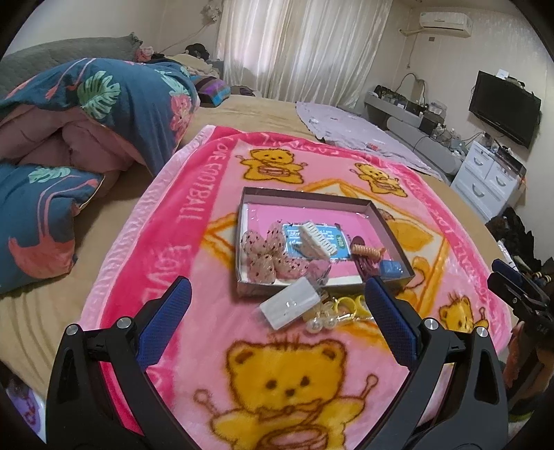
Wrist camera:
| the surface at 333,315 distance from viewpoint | 26 cm. |
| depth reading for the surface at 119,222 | 36 cm. |
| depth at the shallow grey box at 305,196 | 46 cm. |
